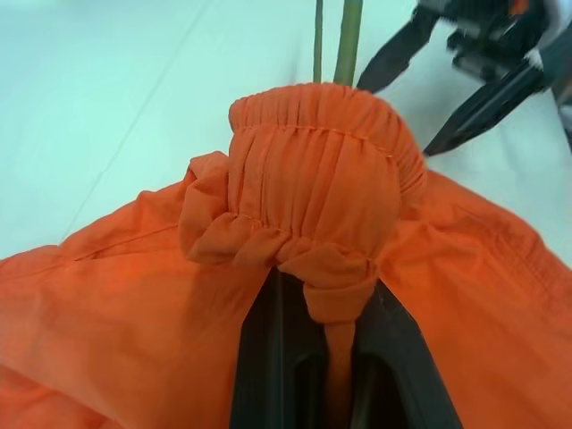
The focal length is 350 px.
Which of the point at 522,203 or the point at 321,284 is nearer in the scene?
the point at 321,284

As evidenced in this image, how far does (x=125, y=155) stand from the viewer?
0.30 meters

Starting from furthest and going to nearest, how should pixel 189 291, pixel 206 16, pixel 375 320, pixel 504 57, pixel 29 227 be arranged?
pixel 206 16, pixel 29 227, pixel 504 57, pixel 189 291, pixel 375 320

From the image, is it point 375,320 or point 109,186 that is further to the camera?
point 109,186

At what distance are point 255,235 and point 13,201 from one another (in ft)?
0.99

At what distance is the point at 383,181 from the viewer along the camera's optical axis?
2.54 inches

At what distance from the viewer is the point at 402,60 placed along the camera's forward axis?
0.25 meters

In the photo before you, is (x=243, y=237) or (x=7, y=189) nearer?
(x=243, y=237)

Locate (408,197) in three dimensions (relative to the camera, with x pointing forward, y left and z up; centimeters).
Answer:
(7.4, -2.6, 0.4)

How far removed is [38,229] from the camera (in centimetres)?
26.5

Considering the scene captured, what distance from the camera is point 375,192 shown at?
0.06m

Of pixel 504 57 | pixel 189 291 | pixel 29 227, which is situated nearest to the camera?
pixel 189 291

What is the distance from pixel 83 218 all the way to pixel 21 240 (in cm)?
4.5

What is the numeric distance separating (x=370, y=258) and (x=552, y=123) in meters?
0.32

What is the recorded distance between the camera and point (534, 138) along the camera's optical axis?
28.5 centimetres

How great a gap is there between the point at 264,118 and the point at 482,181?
9.61 inches

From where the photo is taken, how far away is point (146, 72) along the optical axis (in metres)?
0.37

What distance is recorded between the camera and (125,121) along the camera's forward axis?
1.076 ft

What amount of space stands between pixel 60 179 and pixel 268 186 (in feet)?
0.96

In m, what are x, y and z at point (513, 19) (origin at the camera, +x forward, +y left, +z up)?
(0.184, -0.120, 0.105)

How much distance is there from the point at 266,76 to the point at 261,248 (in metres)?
0.32

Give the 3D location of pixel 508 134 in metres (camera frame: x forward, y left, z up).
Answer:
(0.289, -0.184, 0.068)

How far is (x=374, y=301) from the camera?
6.4cm
